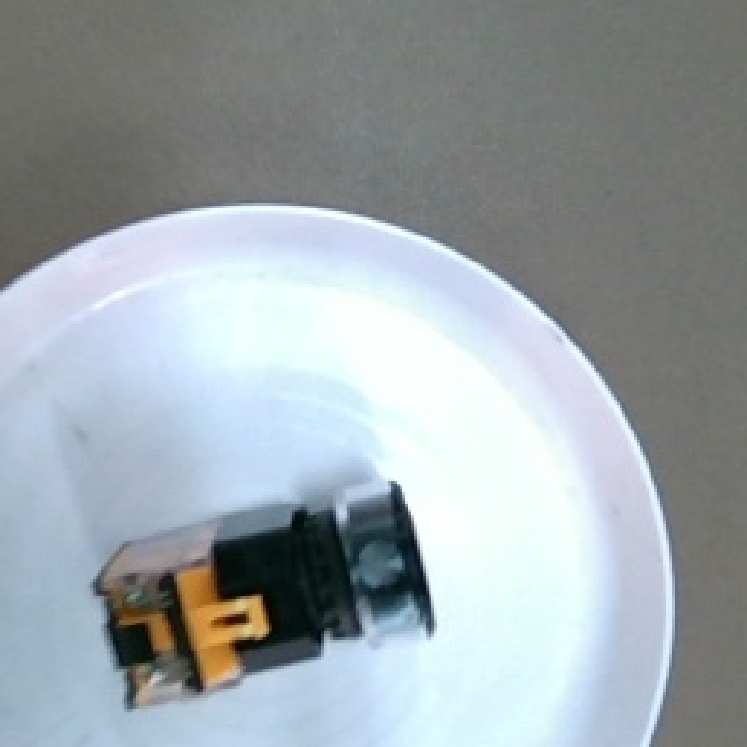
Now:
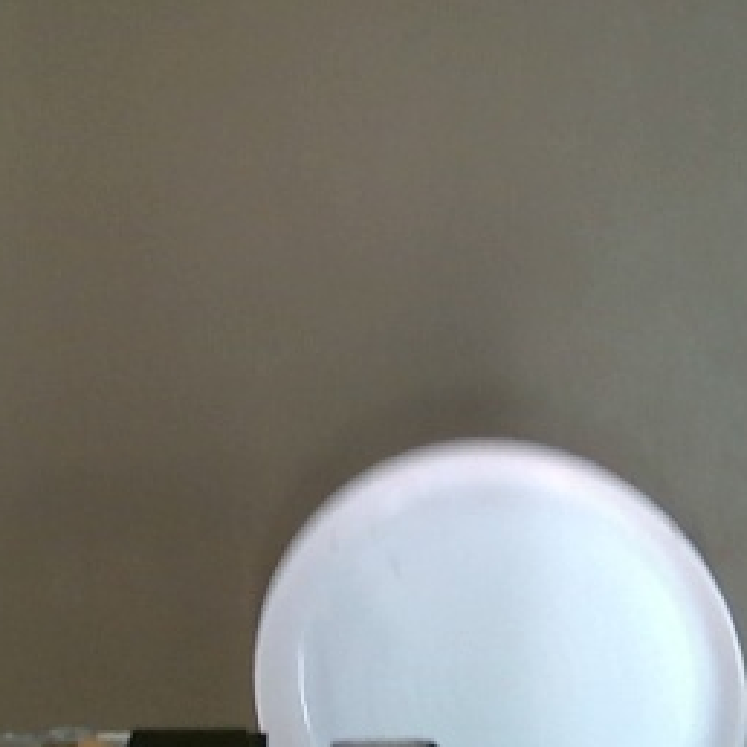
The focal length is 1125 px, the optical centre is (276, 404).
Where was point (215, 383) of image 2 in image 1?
out of view
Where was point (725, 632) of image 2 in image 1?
[629, 489]
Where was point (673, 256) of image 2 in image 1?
out of view
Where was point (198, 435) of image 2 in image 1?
out of view
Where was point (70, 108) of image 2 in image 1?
out of view
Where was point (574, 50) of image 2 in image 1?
out of view
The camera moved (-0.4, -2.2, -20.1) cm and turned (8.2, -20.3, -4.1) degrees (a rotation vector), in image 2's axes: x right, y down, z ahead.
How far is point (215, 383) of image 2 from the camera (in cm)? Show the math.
Match in image 1: out of view, so can't triangulate
Depth by eye ≈ 48.5 cm
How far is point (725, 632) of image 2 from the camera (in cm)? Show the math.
Match in image 1: (629, 489)
Lens distortion: small
Corrected for the turn = (629, 489) rotated by (-8.2, 20.3, 4.1) degrees = (1148, 739)
Disparity in x = 1148 − 725 = 423 px
Pixels from centre = 1148 − 276 = 872 px
Depth = (focal length × move right − pixels from centre × move ahead) / disparity = (1125 × (-0.4) − 872 × (-20.1)) / 423 = (-450 − (-17527.2)) / 423 = 17077.2 / 423 = 40.4 cm
